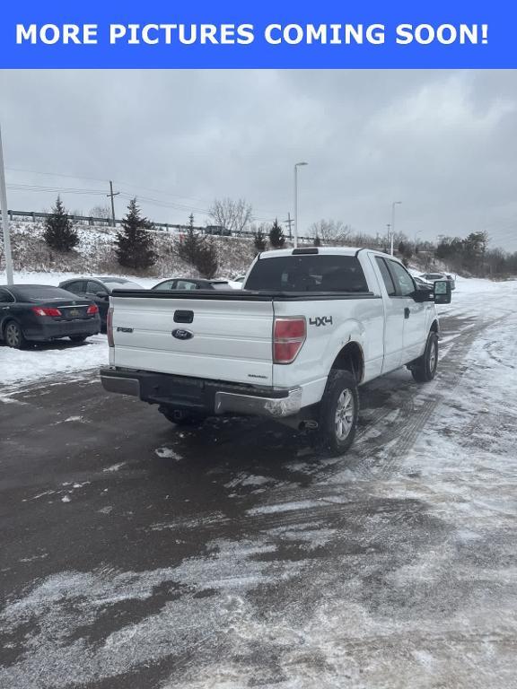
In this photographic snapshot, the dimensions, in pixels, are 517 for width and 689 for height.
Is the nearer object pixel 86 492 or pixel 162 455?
pixel 86 492

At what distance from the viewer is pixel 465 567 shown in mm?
3061

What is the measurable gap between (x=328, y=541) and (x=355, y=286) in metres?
3.27

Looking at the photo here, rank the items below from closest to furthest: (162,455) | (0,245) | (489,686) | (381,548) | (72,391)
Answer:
(489,686)
(381,548)
(162,455)
(72,391)
(0,245)

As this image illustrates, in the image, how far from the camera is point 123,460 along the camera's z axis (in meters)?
4.88

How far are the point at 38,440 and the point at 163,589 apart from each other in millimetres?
3282

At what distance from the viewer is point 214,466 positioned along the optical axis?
15.3ft

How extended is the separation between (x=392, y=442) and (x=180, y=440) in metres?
2.22

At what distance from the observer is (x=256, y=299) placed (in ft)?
13.5

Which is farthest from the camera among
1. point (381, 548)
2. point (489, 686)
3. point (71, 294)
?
point (71, 294)

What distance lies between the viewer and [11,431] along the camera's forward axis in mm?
5867

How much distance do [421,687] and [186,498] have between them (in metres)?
2.27

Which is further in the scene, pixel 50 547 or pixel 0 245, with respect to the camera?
pixel 0 245

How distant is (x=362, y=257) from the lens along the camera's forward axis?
235 inches

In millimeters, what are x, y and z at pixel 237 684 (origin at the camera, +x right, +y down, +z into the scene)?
(-91, 1469, 2215)

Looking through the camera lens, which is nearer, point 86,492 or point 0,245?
point 86,492

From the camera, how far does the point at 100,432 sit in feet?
18.9

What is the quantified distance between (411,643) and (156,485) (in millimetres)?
2452

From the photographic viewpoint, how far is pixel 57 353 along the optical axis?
10.7m

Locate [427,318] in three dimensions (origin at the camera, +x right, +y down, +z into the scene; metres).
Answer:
(2.57, -0.40, 7.79)

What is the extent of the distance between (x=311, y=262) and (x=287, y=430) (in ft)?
6.67

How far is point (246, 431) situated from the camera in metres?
5.62

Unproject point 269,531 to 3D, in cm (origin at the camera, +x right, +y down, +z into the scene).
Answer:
(8, 128, 352)
